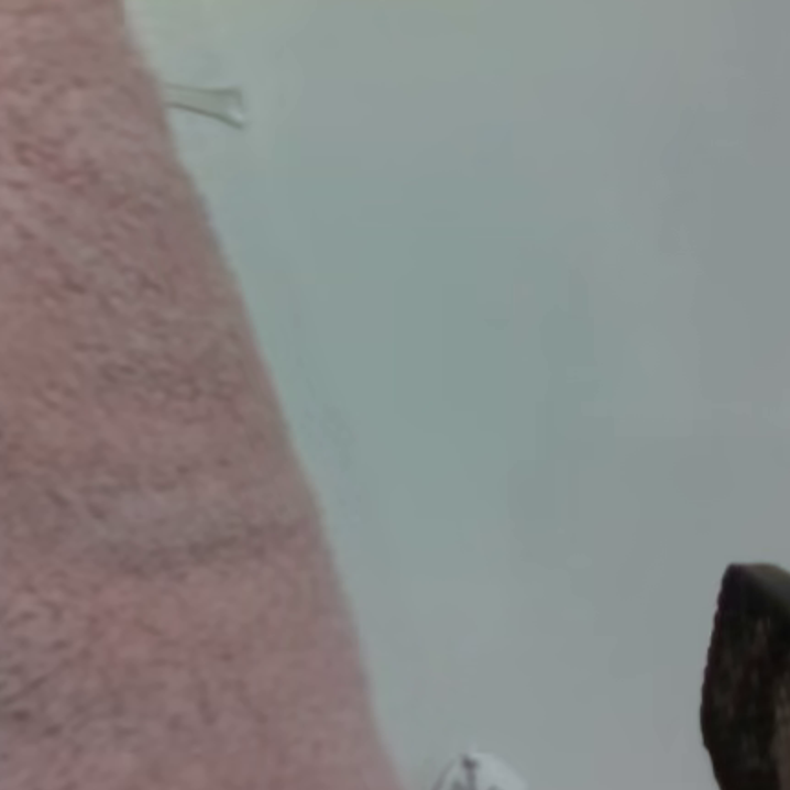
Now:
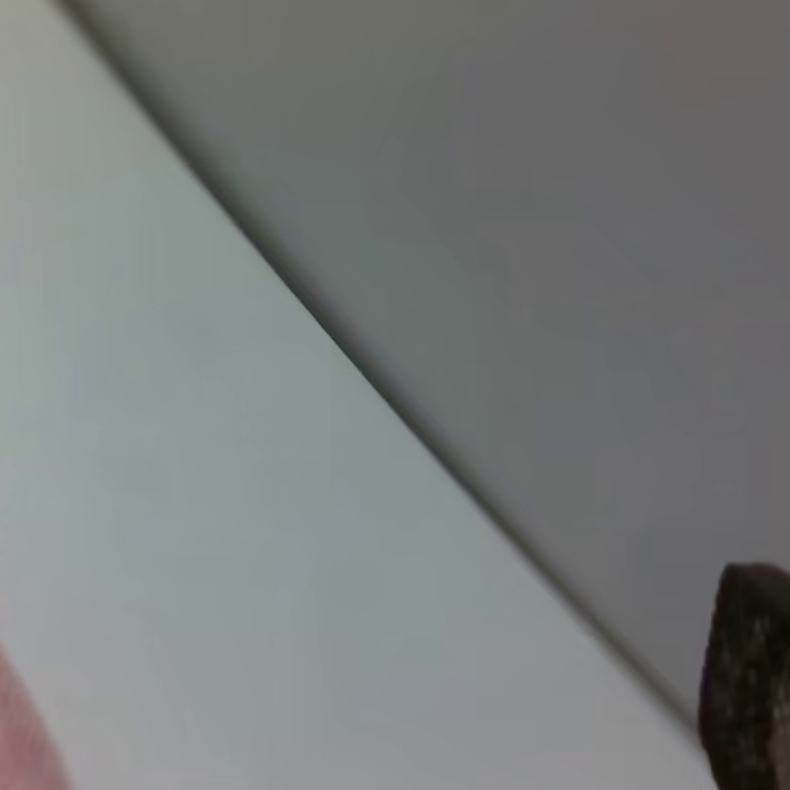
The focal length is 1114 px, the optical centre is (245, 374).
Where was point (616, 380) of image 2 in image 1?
out of view
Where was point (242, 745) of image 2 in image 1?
[736, 525]
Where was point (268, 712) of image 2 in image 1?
[770, 498]
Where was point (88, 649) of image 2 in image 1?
[605, 334]
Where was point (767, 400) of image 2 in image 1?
out of view
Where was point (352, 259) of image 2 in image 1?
out of view
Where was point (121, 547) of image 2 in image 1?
[665, 222]
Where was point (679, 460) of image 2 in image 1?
out of view
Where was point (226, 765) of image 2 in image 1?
[714, 542]
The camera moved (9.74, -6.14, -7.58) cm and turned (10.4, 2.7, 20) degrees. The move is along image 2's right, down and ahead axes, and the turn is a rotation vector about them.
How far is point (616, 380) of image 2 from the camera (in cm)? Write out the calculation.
Same point in image 1: out of view, so can't triangulate
Depth ≈ 30.6 cm
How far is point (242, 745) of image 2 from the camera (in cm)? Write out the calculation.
Same point in image 1: (736, 525)
Lens distortion: small
With the camera's turn undone = (736, 525) rotated by (-10.4, -2.7, -20) degrees = (745, 556)
Disparity in x = 745 − 242 = 503 px
Pixels from centre = 745 − 245 = 500 px
Depth = (focal length × move right − pixels from centre × move ahead) ÷ disparity = (1114 × 9.74 − 500 × (-7.58)) ÷ 503 = (10850.36 − (-3790)) ÷ 503 = 14640.36 ÷ 503 = 29.1 cm
